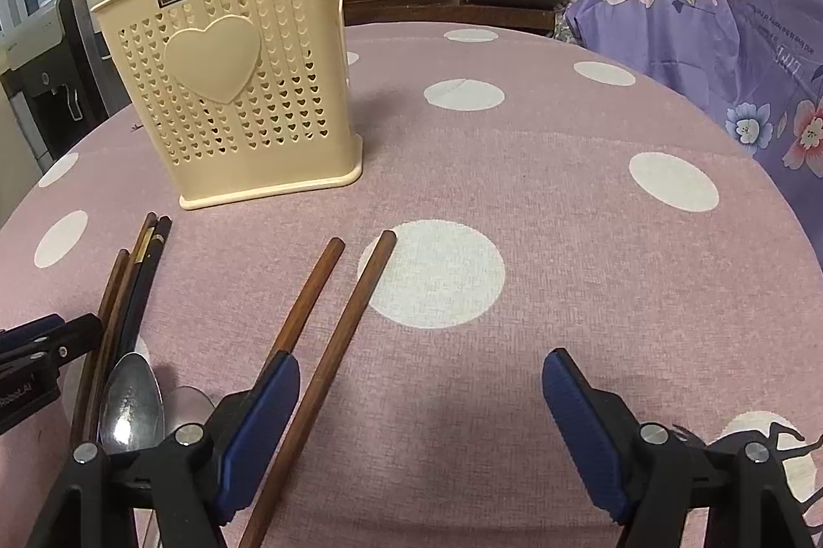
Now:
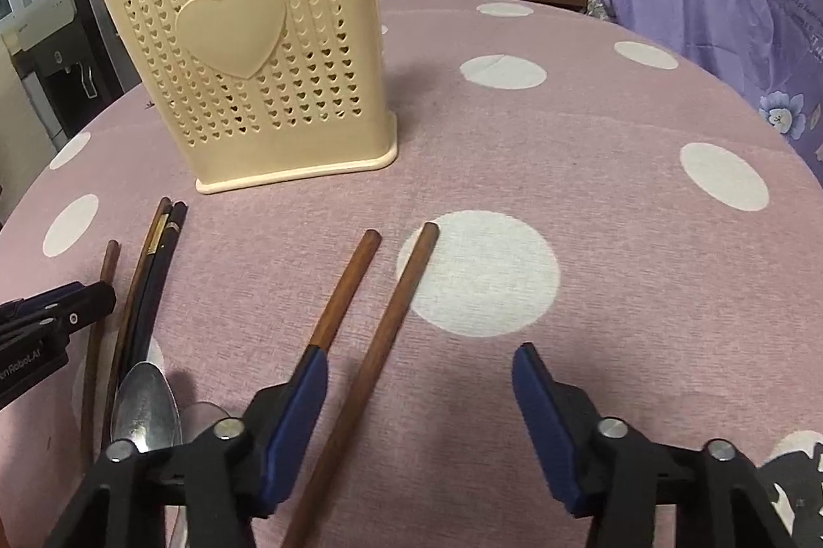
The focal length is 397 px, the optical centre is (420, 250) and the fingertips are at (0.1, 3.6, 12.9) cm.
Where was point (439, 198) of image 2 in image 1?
[398, 210]
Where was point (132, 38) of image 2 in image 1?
[125, 65]
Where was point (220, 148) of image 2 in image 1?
[202, 167]
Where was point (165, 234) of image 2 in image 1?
[151, 245]
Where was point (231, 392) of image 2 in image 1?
[210, 381]
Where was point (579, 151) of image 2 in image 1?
[530, 165]
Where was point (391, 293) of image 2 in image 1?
[352, 292]
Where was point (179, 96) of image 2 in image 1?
[166, 119]
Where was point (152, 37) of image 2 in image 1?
[142, 64]
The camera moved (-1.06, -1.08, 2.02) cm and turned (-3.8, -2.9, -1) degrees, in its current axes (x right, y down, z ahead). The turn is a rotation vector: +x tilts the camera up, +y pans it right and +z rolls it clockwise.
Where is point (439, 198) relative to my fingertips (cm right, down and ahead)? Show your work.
Match in image 1: (398, 210)
Lens distortion: small
Without the rotation = (398, 210) rotated by (3.8, 2.9, 1) degrees = (419, 183)
Shift in x = 419 - 439 = -20 px
Pixels from centre = 419 - 420 = -1 px
Depth = (focal length * move right - pixels from centre * move ahead) / shift = (397 * (-1.06) - (-1) * 2.02) / (-20) = (-420.82 - (-2.02)) / (-20) = -418.8 / (-20) = 20.9 cm
Right of the camera = (x - centre x) * depth / focal length = (439 - 420) * 20.9 / 397 = 1.0 cm
Down from the camera = (y - centre y) * depth / focal length = (198 - 250) * 20.9 / 397 = -2.7 cm
Offset = (right, down, depth) - fingertips = (1.0, -2.7, 20.9) - (0.1, 3.6, 12.9) = (0.9, -6.3, 8.0) cm
Is that point where the fingertips would close? no
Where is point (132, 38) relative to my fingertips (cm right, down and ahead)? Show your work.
Match in image 1: (125, 65)
Lens distortion: too large to triangulate
Estimated depth ≈ 13.9 cm
Right of the camera ≈ -14.5 cm
Down from the camera ≈ -10.7 cm
Offset = (right, down, depth) - fingertips = (-14.5, -10.7, 13.9) - (0.1, 3.6, 12.9) = (-14.6, -14.3, 1.0) cm
Is that point where the fingertips would close? no
